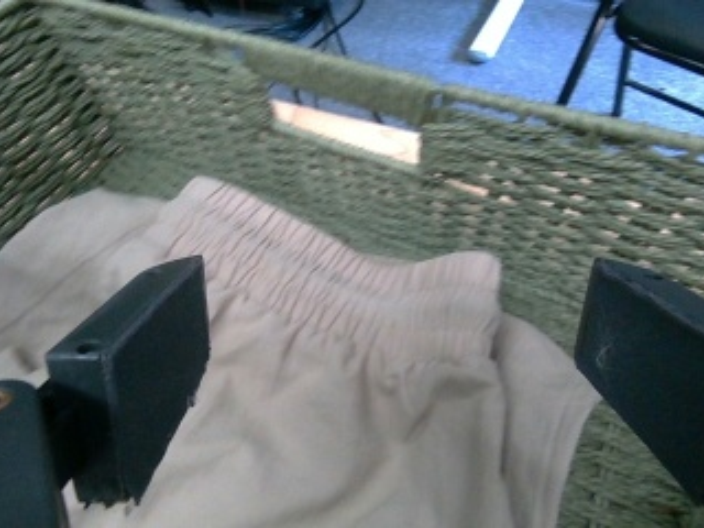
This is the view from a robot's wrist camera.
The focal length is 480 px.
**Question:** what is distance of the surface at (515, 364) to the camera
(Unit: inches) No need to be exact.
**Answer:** The surface at (515, 364) lies at roughly 7 in from the camera.

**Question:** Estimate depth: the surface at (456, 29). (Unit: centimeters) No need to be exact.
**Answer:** The surface at (456, 29) appears at a camera distance of 146 cm.

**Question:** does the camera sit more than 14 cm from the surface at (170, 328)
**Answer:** no

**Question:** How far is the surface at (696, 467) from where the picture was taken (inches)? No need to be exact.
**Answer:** The surface at (696, 467) lies at roughly 3 in from the camera.

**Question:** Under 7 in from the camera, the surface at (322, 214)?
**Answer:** no

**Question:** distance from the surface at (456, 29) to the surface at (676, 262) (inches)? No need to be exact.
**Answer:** Measured point to point, the surface at (456, 29) and the surface at (676, 262) are 58 in apart.

